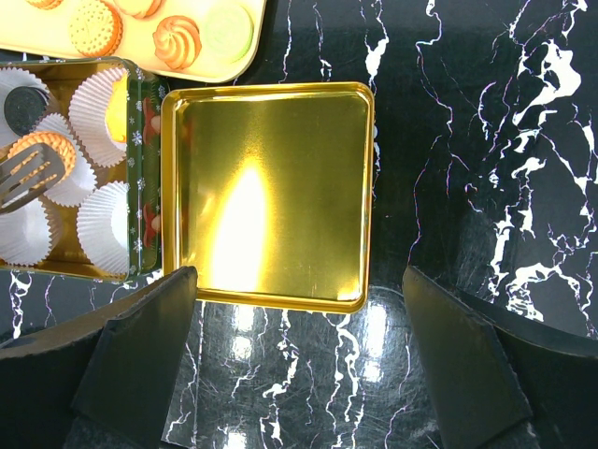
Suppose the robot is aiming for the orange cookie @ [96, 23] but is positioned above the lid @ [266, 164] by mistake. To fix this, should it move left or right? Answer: Left.
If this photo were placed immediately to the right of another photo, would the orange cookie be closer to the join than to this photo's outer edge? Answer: Yes.
